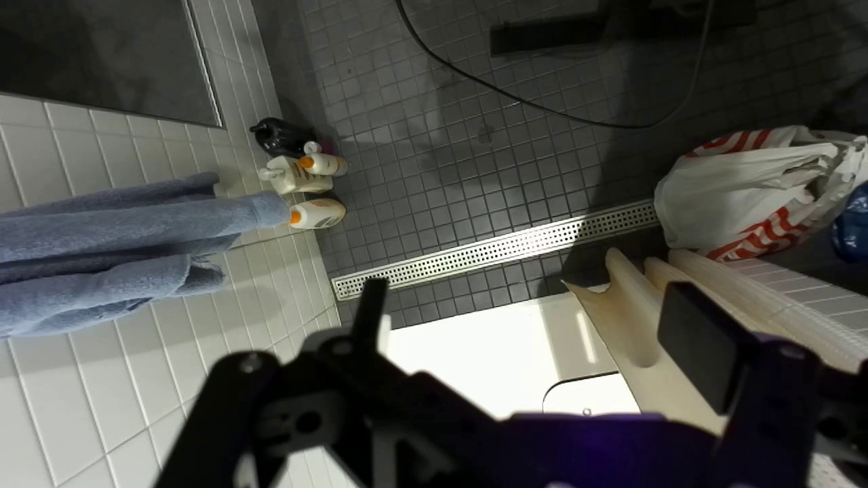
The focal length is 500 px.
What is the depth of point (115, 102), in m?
0.873
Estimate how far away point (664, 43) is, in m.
1.228
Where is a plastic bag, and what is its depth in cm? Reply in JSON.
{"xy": [746, 190], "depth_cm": 107.5}
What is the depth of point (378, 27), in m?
1.389
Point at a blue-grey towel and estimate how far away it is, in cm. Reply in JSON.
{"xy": [135, 236], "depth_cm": 66.2}
